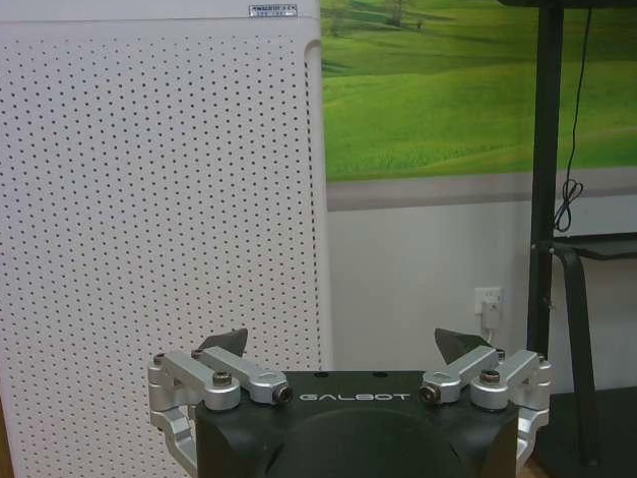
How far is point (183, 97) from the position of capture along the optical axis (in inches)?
23.67

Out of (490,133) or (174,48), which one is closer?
(174,48)

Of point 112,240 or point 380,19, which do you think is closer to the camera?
point 112,240

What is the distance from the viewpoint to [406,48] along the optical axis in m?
1.110

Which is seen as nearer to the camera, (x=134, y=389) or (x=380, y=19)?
(x=134, y=389)

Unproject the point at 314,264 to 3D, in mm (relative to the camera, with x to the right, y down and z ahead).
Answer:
(-6, 42, 649)

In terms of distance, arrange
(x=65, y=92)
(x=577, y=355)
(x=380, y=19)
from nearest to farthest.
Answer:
(x=65, y=92), (x=577, y=355), (x=380, y=19)

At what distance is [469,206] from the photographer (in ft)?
3.872

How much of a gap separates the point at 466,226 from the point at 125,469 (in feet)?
3.356

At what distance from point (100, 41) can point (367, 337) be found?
0.987 metres

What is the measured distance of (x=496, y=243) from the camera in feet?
3.935

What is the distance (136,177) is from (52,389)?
37.8 centimetres

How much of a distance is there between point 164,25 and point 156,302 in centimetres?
41.9

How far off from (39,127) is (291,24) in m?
0.404

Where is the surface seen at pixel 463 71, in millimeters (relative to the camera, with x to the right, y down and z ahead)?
(410, -471, 1125)

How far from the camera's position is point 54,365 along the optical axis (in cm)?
64.7

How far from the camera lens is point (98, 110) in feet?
1.959

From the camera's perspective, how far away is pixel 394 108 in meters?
1.131

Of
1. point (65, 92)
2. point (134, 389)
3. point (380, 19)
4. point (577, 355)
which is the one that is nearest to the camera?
point (65, 92)

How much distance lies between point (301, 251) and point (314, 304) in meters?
0.091

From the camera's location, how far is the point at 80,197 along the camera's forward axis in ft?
2.013

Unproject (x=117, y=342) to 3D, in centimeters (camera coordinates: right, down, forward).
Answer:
(-32.7, 16.8, 64.8)

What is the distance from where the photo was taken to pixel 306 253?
2.113 ft
